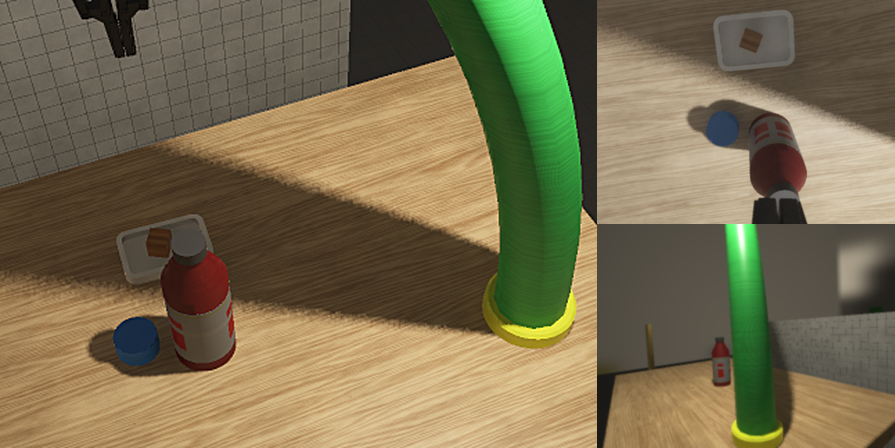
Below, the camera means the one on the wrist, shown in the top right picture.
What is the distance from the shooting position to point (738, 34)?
0.379 m

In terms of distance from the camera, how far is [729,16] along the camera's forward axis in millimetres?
364

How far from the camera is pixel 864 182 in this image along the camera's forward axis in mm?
452

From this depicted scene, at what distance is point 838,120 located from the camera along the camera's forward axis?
41.9 cm

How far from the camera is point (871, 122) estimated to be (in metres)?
0.420

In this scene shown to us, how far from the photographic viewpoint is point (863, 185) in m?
0.454

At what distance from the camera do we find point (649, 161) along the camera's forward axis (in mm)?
440
